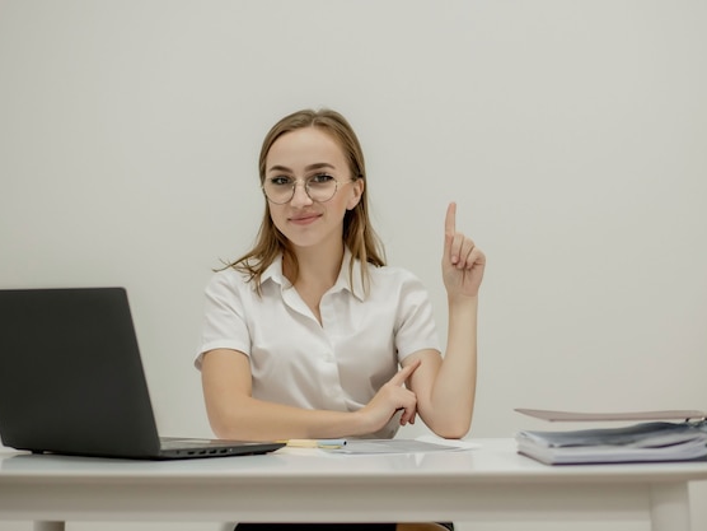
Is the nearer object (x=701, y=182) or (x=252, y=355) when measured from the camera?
(x=252, y=355)

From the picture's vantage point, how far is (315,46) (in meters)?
3.19

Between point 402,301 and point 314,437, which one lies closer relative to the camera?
point 314,437

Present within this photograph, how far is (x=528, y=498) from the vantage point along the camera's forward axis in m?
1.14

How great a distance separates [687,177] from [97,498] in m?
2.46

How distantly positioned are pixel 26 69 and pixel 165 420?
134 cm

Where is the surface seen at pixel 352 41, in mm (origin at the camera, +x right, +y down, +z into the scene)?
(-2, -764, 3174)

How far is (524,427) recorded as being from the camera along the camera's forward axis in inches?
120

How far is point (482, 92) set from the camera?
3127mm

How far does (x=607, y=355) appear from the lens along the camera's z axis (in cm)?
307

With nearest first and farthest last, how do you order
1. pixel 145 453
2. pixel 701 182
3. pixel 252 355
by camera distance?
pixel 145 453 < pixel 252 355 < pixel 701 182

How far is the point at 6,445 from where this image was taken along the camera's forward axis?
145cm

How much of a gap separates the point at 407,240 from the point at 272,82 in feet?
2.35

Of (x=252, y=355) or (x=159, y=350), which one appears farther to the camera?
(x=159, y=350)

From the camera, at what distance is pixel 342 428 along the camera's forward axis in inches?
67.7

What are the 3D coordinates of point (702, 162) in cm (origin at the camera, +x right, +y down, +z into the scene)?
(116, -34, 309)

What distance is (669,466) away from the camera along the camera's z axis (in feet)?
3.72

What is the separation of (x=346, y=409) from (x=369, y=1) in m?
1.64

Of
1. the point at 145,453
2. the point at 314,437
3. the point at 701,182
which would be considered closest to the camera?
the point at 145,453

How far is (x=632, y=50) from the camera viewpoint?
123 inches

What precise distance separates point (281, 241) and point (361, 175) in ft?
0.82

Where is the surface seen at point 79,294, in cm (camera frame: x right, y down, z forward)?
(-36, 4, 122)

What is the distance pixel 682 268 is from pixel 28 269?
2231 mm
